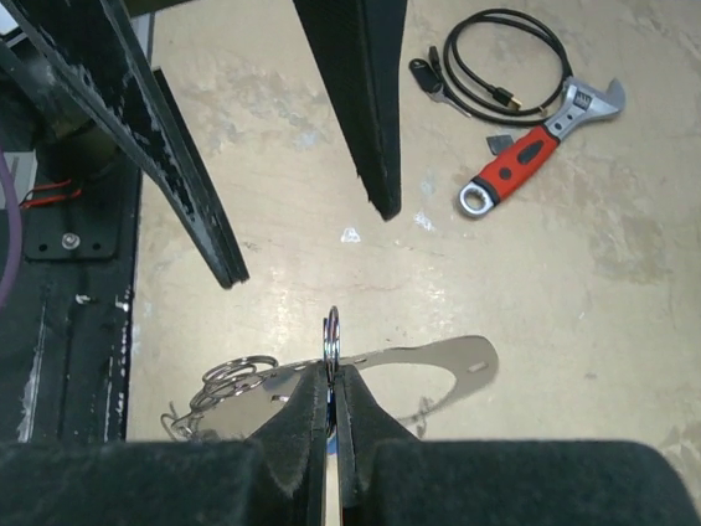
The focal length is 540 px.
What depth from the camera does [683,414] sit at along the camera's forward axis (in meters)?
0.45

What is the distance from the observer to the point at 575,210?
52.5cm

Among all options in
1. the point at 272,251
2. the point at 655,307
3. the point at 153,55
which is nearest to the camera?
the point at 272,251

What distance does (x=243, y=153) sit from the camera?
1.634ft

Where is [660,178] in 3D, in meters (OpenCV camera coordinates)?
(0.321, -0.088, 0.561)

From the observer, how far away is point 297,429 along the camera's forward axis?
0.09 metres

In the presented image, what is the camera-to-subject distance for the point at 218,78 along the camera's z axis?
1.742 feet

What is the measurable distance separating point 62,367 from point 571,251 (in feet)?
1.45

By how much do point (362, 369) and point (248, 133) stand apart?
246 mm

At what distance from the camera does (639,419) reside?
444 millimetres

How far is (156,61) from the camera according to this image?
53.0cm

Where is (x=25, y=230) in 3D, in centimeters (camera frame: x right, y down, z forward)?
(-26.0, -2.6, 42.2)

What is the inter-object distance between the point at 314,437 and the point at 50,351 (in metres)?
0.38

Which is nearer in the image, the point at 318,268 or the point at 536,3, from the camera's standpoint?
the point at 318,268

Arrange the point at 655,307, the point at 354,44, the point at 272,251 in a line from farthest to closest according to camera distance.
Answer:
the point at 655,307
the point at 272,251
the point at 354,44

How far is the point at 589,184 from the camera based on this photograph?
0.54 m

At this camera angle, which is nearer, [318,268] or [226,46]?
[318,268]

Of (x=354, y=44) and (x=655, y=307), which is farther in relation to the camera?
(x=655, y=307)

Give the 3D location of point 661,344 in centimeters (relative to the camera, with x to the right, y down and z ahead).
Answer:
(27.4, 7.2, 47.8)

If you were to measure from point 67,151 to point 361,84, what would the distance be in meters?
0.37

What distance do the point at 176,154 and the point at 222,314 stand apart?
1.084 ft

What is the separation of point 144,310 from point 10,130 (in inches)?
6.29

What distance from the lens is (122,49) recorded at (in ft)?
0.32
